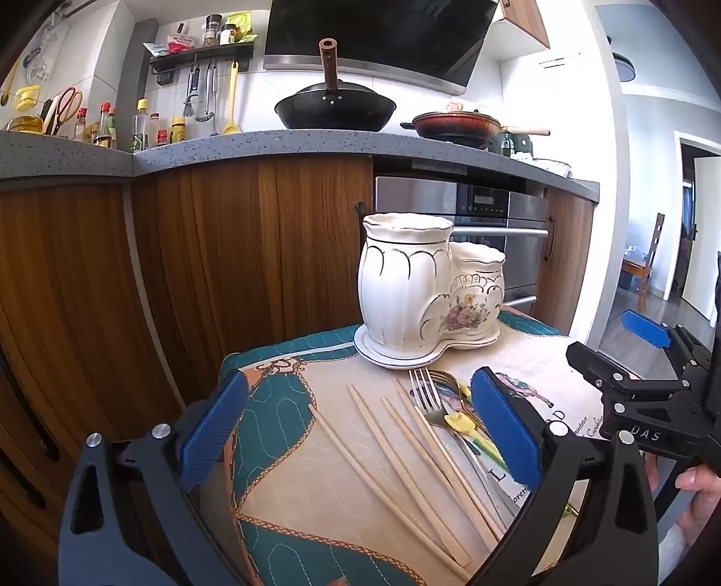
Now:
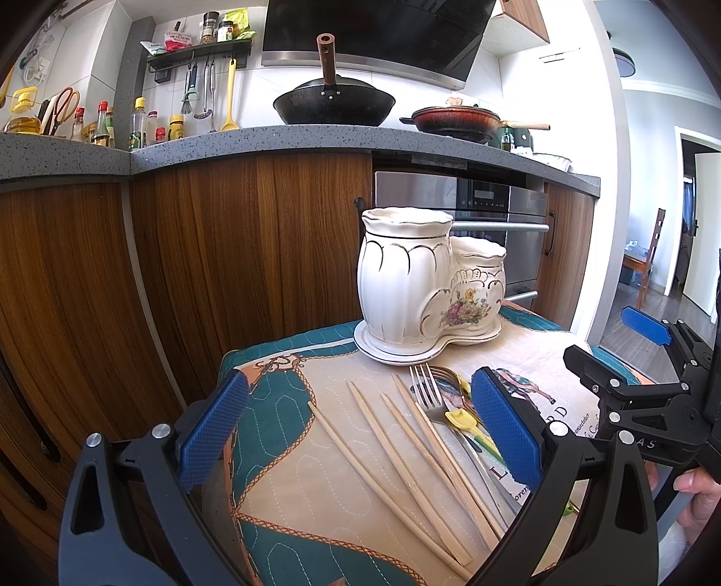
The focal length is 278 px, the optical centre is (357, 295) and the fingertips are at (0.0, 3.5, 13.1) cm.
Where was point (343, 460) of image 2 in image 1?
[344, 463]
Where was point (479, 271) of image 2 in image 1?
[478, 276]
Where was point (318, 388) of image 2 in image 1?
[318, 391]
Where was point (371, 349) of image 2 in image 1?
[372, 353]
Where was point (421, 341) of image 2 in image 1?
[420, 346]
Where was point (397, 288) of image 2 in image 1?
[397, 293]
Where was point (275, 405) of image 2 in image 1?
[276, 407]
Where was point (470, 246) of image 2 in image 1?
[469, 251]
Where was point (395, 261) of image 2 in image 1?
[395, 266]
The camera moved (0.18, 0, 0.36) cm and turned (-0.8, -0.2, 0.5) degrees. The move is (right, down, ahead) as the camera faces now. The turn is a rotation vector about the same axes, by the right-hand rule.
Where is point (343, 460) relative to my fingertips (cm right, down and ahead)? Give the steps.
Match in image 1: (344, 463)
Lens distortion: too large to triangulate
Depth by eye ≈ 17.7 cm
Right of the camera ≈ -1.0 cm
Down from the camera ≈ 12.0 cm
From the fingertips = (right, down, depth) - fingertips = (-1.0, 12.0, 17.7) - (0.0, 3.5, 13.1) = (-1.0, 8.5, 4.6) cm
Between the fingers? no
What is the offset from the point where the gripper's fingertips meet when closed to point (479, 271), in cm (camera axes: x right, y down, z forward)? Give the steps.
Match in image 1: (478, 276)
Lens distortion: small
Without the rotation = (478, 276) rotated by (0.8, 0.2, -0.5) degrees = (479, 271)
Parallax in x = 479 - 479 = 0 px, too small to triangulate
Depth by eye ≈ 26.1 cm
Right of the camera ≈ 12.3 cm
Down from the camera ≈ -2.5 cm
From the fingertips = (right, down, depth) - fingertips = (12.3, -2.5, 26.1) - (0.0, 3.5, 13.1) = (12.3, -6.0, 13.0) cm
Between the fingers? no
